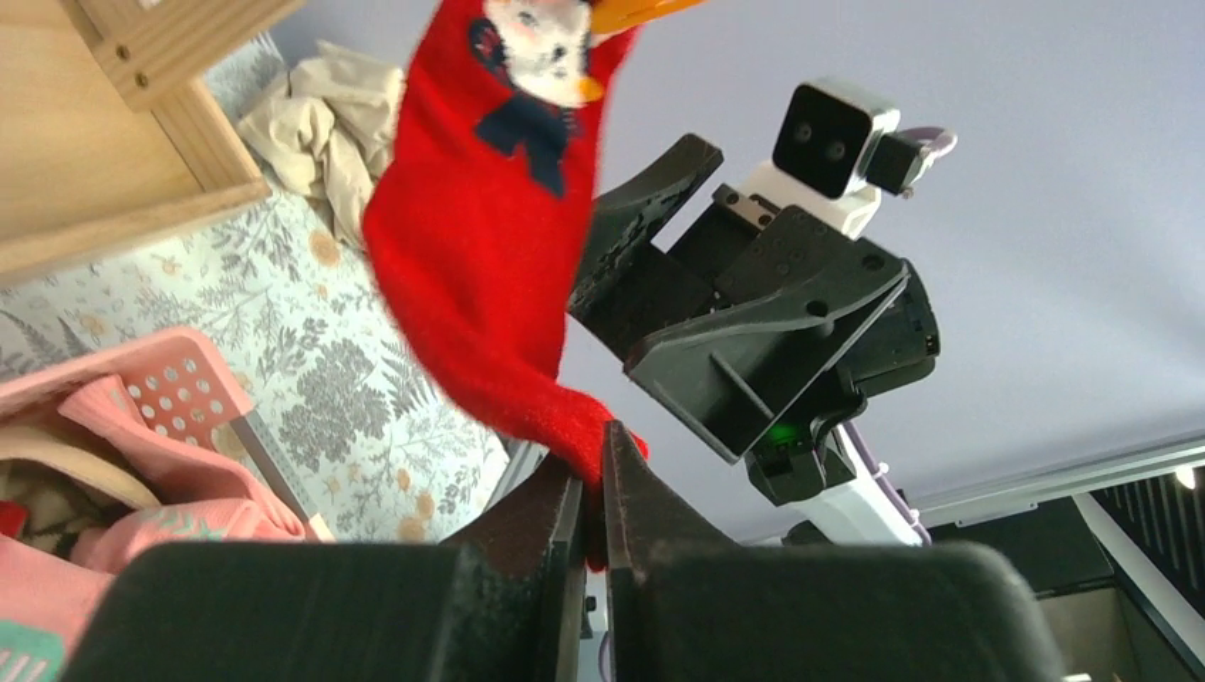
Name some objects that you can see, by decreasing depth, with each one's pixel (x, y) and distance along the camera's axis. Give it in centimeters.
- beige cloth: [326, 127], 59.2 cm
- wooden box: [112, 138], 44.5 cm
- pink plastic basket: [184, 388], 37.6 cm
- pink cloth: [46, 600], 27.7 cm

